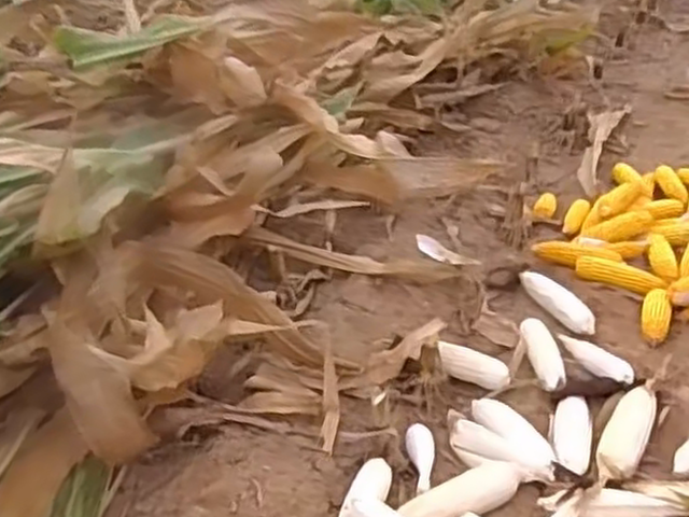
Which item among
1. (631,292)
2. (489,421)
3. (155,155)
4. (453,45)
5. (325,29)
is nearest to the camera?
(489,421)

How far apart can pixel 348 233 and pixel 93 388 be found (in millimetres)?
896

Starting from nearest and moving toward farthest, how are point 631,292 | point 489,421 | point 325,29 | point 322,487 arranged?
point 322,487 < point 489,421 < point 631,292 < point 325,29

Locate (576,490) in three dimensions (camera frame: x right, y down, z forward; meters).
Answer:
(0.322, 0.322, 1.098)

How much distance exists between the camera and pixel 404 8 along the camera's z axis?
2636mm

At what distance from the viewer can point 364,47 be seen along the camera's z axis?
2149 mm

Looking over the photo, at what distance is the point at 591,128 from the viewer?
232.2 centimetres

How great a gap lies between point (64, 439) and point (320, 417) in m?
0.399

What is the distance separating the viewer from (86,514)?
117.0 centimetres

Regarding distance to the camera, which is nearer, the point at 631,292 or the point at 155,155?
the point at 155,155

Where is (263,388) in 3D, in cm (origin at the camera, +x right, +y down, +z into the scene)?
(-13.6, 21.7, 132.8)

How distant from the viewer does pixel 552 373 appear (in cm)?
136.2

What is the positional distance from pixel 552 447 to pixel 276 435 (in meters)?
0.428

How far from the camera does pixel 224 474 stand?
117.7 cm

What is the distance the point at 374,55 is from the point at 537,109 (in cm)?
55.2

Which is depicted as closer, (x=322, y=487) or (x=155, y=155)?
(x=322, y=487)

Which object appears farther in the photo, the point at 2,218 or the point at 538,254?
the point at 538,254

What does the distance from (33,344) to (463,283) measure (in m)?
0.832

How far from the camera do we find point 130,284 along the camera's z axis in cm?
134.7

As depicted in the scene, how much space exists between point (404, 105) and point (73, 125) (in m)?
1.011

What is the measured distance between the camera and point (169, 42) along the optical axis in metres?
1.677

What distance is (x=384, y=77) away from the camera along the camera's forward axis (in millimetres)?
2230

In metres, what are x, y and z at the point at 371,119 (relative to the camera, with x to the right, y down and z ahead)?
(0.074, -0.375, 2.135)
